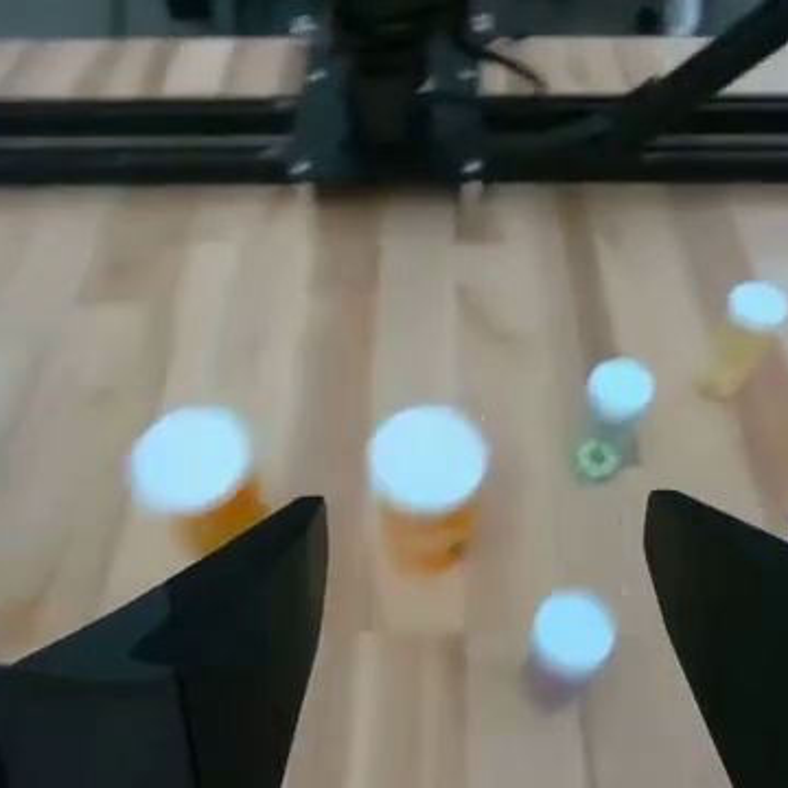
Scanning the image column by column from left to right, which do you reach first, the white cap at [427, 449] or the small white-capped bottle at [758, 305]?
the white cap
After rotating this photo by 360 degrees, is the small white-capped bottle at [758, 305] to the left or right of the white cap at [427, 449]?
right
